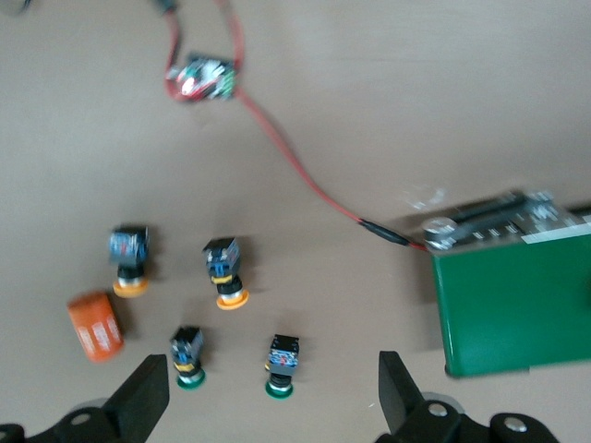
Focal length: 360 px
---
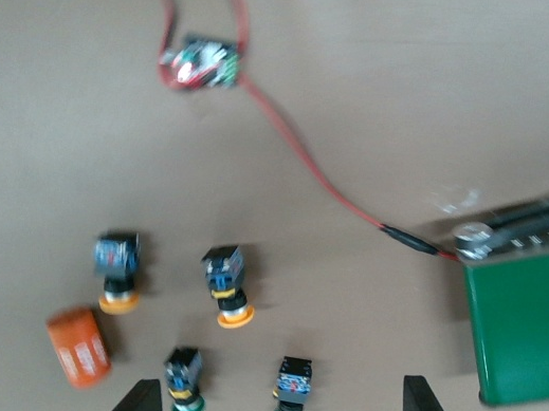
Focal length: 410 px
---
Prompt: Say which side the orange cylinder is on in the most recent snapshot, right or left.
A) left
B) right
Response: A

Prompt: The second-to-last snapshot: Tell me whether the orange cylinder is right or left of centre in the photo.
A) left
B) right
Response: A

